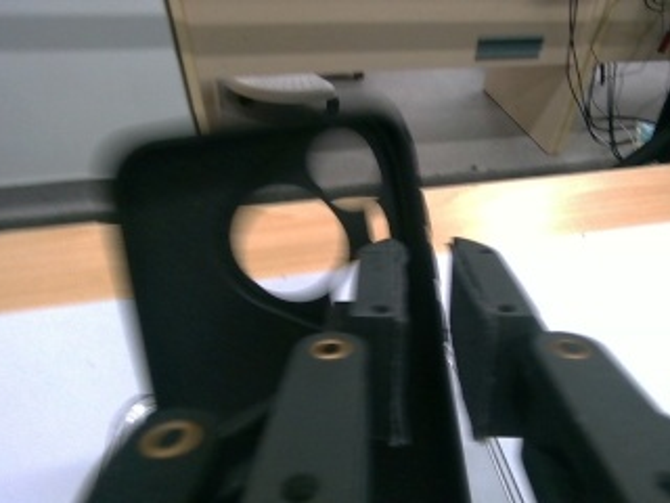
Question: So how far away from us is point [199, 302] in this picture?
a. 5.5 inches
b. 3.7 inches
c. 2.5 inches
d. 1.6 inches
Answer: a

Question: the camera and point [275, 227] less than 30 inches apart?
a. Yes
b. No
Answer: a

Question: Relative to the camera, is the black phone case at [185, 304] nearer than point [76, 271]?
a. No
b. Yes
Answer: b

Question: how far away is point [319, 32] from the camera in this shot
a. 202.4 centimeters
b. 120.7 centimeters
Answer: b

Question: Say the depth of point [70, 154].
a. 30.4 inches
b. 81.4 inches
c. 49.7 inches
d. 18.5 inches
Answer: c

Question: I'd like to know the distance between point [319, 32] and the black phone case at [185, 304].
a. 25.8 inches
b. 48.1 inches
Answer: b

